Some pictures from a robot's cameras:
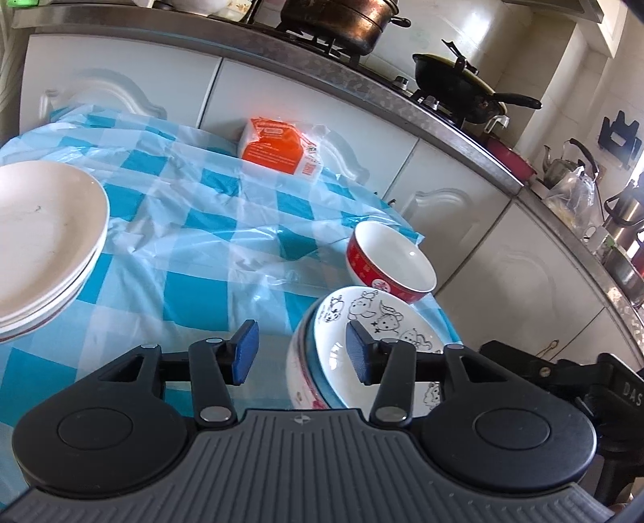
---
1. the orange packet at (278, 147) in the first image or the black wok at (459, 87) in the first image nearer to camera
Between the orange packet at (278, 147) in the first image and the black wok at (459, 87) in the first image, the one that comes first in depth is the orange packet.
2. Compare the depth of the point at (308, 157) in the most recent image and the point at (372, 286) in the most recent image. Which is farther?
Looking at the point at (308, 157) in the most recent image and the point at (372, 286) in the most recent image, the one further back is the point at (308, 157) in the most recent image.
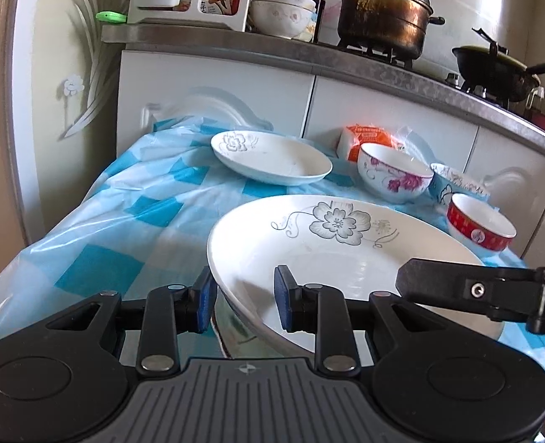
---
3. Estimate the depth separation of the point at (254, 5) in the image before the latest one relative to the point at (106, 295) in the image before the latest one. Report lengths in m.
The depth gap between the point at (106, 295) in the image before the latest one and the farther point at (254, 5) in the image before the latest one is 0.257 metres.
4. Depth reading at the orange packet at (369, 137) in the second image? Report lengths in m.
The orange packet at (369, 137) in the second image is at a depth of 0.486 metres.
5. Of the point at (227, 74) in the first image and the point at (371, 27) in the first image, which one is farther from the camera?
Between the point at (371, 27) in the first image and the point at (227, 74) in the first image, the object deeper in the scene is the point at (371, 27) in the first image.
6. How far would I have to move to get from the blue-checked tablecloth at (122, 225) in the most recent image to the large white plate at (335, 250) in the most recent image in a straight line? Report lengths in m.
The distance of the blue-checked tablecloth at (122, 225) in the most recent image from the large white plate at (335, 250) in the most recent image is about 0.171 metres.
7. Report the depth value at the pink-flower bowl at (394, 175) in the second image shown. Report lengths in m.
The pink-flower bowl at (394, 175) in the second image shown has a depth from the camera of 0.377 metres.
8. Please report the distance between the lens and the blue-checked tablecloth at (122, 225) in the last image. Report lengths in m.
Along the camera's viewing axis, the blue-checked tablecloth at (122, 225) in the last image is 0.234 metres out.
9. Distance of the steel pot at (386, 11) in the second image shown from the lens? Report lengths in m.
In camera coordinates, the steel pot at (386, 11) in the second image shown has a depth of 0.542 metres.
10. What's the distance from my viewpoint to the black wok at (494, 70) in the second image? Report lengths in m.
Measured from the camera, the black wok at (494, 70) in the second image is 0.577 metres away.
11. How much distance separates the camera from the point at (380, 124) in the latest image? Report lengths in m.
Relative to the camera, the point at (380, 124) in the latest image sits at a depth of 0.534 metres.
